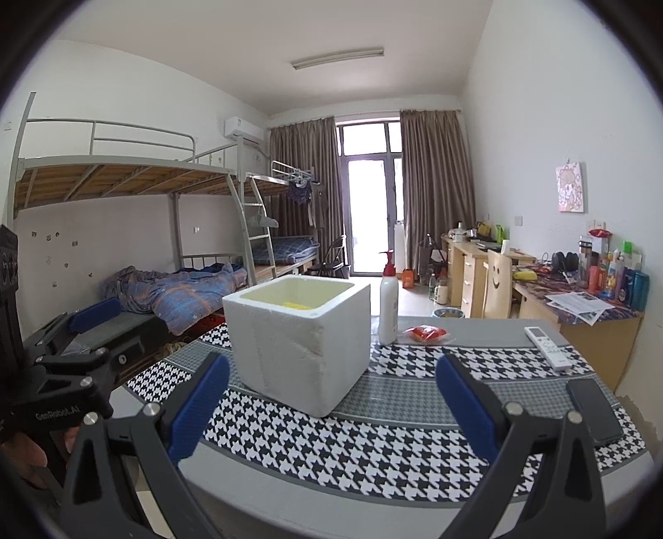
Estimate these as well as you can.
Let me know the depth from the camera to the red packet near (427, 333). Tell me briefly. That's 52.1 centimetres.
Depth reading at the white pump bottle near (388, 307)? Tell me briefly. Maybe 51.1 centimetres.
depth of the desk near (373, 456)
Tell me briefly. 25.4 centimetres or so.
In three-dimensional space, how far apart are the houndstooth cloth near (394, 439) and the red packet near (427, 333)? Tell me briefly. About 29.0 centimetres apart.
